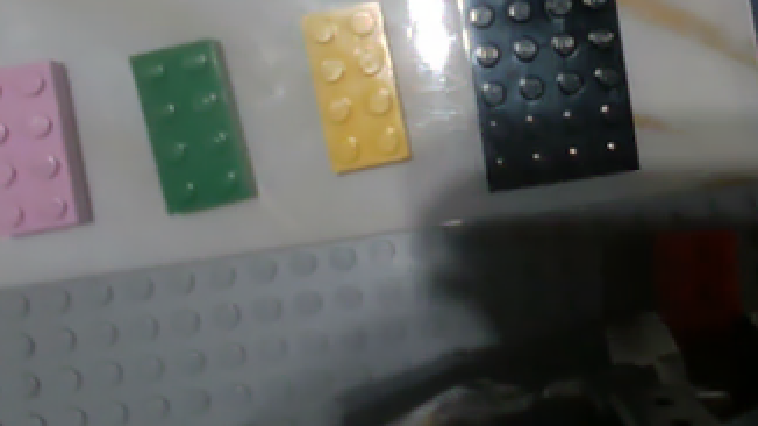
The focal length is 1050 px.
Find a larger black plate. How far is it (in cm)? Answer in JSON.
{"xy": [540, 26], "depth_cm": 21.7}
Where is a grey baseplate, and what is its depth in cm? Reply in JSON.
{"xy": [43, 361], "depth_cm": 21.1}
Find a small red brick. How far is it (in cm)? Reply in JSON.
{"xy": [701, 278], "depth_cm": 21.3}
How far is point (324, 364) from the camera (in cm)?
21.5
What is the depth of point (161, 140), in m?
0.205
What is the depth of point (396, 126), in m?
0.209
